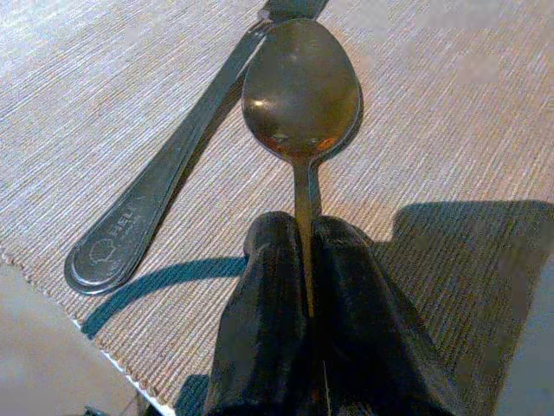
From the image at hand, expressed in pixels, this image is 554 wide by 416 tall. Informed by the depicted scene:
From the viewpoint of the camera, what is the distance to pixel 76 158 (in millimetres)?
122

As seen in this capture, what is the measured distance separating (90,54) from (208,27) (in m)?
0.052

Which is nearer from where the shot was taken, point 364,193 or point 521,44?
point 364,193

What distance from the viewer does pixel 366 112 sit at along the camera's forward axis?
0.403ft

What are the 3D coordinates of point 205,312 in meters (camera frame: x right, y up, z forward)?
(-0.019, -0.029, 0.093)

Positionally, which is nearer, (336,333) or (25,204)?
(336,333)

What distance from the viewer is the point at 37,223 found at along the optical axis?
0.109 m

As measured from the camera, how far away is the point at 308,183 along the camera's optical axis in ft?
0.378

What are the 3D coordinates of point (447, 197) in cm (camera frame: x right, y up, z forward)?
(5.2, 0.2, 10.8)

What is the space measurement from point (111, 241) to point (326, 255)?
0.209 ft

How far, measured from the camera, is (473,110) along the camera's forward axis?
0.402 feet

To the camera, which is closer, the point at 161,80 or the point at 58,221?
the point at 58,221

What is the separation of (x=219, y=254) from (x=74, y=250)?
4.3 centimetres

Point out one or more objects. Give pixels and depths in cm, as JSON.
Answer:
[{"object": "spoon", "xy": [300, 86], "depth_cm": 12.8}, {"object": "fork", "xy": [148, 217], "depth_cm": 10.7}]

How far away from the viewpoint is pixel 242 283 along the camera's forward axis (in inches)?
3.30

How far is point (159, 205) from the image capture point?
0.108 metres

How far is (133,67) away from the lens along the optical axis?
14.5cm

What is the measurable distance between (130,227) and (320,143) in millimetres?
67
